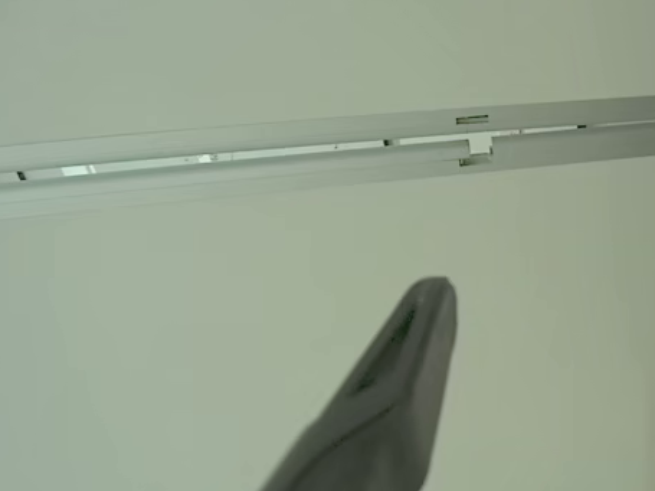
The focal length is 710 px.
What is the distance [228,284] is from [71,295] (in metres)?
0.171

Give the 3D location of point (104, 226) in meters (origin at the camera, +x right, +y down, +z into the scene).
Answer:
(-0.231, -0.021, 0.886)

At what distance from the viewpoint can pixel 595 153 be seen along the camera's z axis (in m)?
0.765

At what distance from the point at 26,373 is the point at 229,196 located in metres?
0.352

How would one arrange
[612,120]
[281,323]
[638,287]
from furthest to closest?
[281,323], [638,287], [612,120]

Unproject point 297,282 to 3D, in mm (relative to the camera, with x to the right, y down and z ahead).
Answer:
(-32, 45, 903)

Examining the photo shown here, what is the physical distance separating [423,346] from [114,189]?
798 millimetres

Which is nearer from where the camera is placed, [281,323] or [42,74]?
[42,74]

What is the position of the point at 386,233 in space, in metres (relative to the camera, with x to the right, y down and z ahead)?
(0.068, -0.013, 0.856)

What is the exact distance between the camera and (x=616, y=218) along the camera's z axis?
0.804m

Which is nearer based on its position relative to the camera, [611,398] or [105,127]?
[105,127]

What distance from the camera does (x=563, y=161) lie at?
777mm

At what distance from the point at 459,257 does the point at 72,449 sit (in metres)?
0.567

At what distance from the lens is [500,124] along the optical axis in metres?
0.771

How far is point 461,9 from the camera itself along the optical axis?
71.5 cm

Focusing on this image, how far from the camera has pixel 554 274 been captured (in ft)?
2.806

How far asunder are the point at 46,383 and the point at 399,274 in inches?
17.66

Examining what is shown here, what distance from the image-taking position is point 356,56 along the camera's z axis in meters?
0.760

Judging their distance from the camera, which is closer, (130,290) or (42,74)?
(42,74)

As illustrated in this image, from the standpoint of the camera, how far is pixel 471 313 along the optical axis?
892 mm

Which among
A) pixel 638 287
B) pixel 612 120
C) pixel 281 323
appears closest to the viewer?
pixel 612 120

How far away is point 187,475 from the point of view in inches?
42.29

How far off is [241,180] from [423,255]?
8.58 inches
